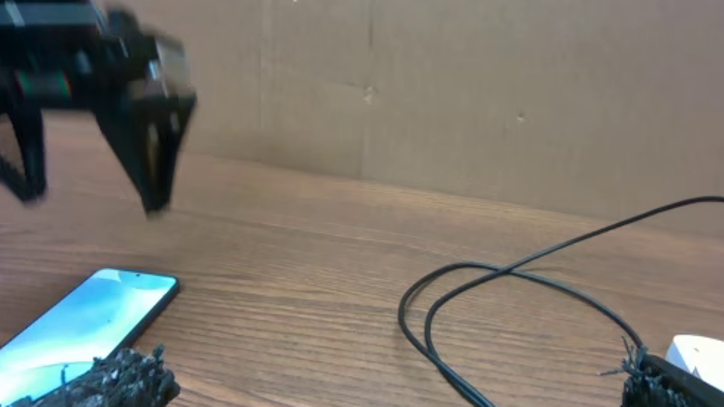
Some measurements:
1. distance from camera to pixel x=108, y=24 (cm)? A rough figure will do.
29 cm.
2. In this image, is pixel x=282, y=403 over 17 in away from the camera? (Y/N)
N.
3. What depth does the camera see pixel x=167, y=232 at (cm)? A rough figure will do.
50 cm.
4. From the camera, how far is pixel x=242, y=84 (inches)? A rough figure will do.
25 in.
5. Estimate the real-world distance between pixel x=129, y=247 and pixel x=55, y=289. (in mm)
76 mm.
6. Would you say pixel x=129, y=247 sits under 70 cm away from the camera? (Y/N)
Y.
